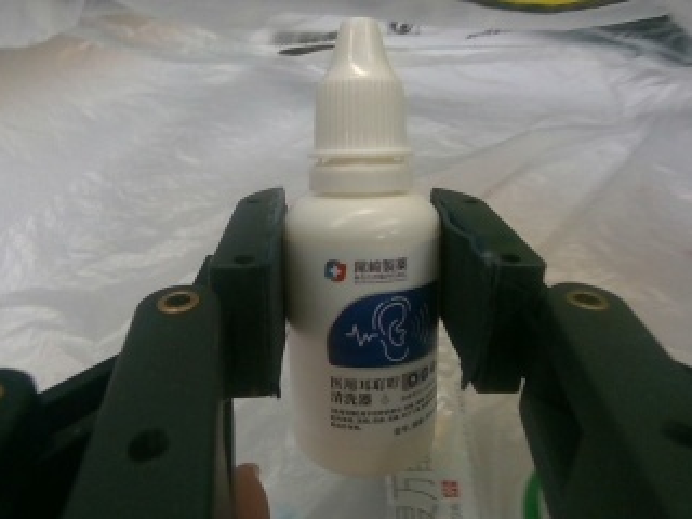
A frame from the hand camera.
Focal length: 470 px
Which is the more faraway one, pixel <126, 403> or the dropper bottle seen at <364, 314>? dropper bottle seen at <364, 314>
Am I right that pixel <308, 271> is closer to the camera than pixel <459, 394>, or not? Yes
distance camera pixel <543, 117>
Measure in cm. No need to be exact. 25
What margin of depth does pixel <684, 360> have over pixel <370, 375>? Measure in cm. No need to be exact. 6
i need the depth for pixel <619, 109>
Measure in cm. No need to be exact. 25
